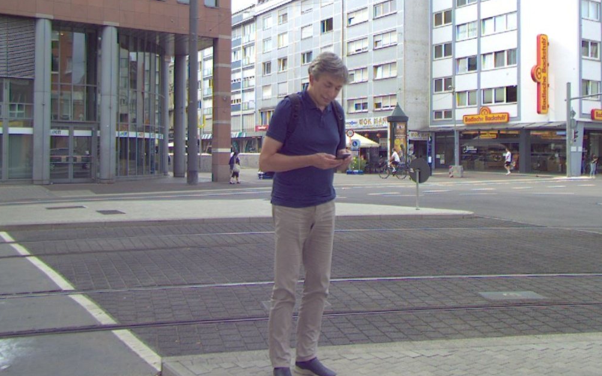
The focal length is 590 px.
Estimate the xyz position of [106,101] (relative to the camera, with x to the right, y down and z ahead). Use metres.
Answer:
(-8.63, -3.67, 25.71)

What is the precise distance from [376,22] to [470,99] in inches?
453

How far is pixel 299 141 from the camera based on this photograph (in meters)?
3.49

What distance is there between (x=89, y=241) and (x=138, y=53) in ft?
69.4

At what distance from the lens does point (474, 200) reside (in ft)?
55.8

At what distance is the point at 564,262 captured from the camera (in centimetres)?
819

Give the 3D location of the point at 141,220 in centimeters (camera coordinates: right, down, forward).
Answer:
(-323, 64, 1199)

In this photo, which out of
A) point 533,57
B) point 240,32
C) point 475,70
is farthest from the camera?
point 240,32

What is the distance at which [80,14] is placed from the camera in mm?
24746

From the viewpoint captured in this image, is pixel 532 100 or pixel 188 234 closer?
pixel 188 234

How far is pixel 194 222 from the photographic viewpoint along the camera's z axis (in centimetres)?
1190

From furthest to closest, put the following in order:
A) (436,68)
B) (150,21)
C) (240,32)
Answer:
(240,32), (436,68), (150,21)

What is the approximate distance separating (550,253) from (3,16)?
22.9m

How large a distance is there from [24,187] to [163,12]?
393 inches

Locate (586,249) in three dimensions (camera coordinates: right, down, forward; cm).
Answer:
(426, 88, 909)

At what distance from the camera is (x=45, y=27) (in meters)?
24.1

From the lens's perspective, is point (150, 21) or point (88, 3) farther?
point (150, 21)

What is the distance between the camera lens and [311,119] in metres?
3.52

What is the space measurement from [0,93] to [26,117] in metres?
1.41

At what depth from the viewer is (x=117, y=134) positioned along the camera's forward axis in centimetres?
2760

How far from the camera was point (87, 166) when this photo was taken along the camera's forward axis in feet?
87.2

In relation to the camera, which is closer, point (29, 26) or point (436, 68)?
point (29, 26)

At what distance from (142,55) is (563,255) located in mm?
24423
